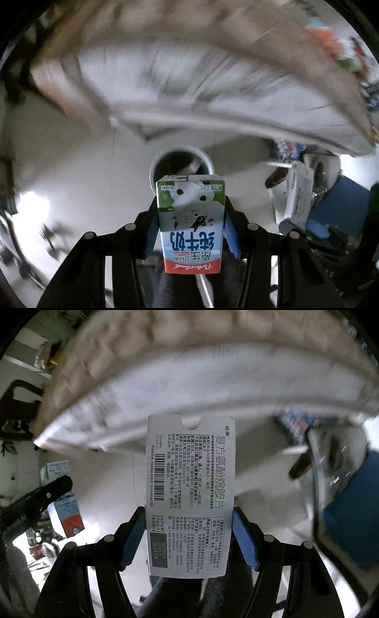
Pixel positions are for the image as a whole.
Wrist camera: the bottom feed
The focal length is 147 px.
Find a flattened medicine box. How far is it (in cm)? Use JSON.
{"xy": [190, 494], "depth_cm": 11.8}
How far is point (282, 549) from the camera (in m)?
0.062
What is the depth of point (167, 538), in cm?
11.7
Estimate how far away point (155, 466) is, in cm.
11.8
